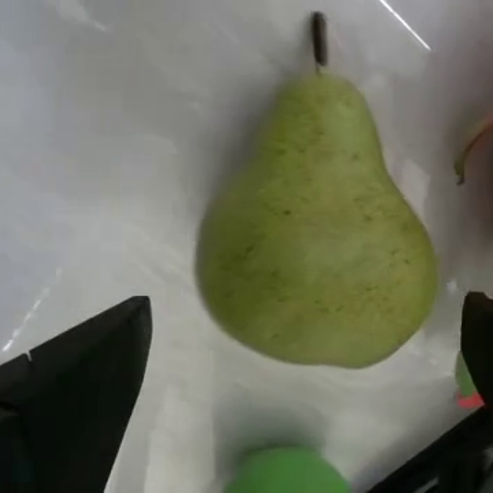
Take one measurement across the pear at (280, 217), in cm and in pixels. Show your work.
Physical size ≈ 6.1 cm
Edges: (197, 256), (385, 169)
Apparent size = √((385 - 197)² + (256 - 169)²) = 207 px
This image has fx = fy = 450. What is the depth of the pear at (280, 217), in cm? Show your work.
Depth = focal length × physical size / apparent size = 450 × 6.1 / 207 = 13.3 cm
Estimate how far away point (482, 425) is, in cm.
26.0
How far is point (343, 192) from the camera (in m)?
0.124
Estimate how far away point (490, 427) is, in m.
0.258
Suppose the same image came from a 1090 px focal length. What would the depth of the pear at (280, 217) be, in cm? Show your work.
Depth = focal length × physical size / apparent size = 1090 × 6.1 / 207 = 32.1 cm
